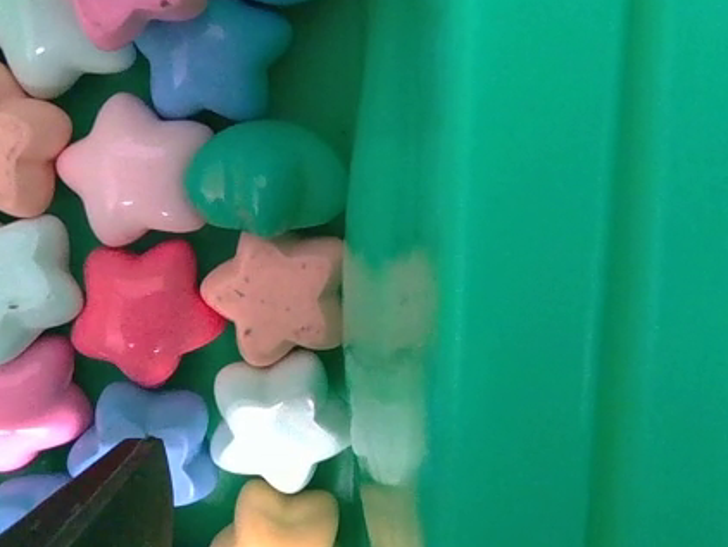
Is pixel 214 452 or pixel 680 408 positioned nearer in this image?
pixel 680 408

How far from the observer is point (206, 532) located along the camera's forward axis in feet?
0.427

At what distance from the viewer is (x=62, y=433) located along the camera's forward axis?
0.114m

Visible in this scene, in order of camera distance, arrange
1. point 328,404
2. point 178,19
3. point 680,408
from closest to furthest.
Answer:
1. point 680,408
2. point 178,19
3. point 328,404

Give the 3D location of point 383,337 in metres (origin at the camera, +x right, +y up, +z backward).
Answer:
(0.002, -0.008, -0.086)

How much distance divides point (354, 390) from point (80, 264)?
0.171 feet

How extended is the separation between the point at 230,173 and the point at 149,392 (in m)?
0.043

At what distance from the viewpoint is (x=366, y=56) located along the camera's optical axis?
108 millimetres

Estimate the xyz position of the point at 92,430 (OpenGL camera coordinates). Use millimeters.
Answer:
(-47, -27, -117)

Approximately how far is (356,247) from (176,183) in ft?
0.100

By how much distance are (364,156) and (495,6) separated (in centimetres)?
6.1

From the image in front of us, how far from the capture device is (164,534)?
93mm

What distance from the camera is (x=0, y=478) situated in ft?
0.387

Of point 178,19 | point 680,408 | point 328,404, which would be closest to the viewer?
point 680,408

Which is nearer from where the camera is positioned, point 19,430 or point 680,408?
point 680,408

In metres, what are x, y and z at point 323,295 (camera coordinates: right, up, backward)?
(-0.007, -0.004, -0.112)

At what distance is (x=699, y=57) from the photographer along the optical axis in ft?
0.140

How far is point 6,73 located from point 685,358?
10.6 cm

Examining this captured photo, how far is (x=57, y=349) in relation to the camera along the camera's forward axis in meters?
0.114

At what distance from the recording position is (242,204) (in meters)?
0.102

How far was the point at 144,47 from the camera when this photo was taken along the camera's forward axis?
0.332 feet

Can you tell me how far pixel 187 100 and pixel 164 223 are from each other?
20mm
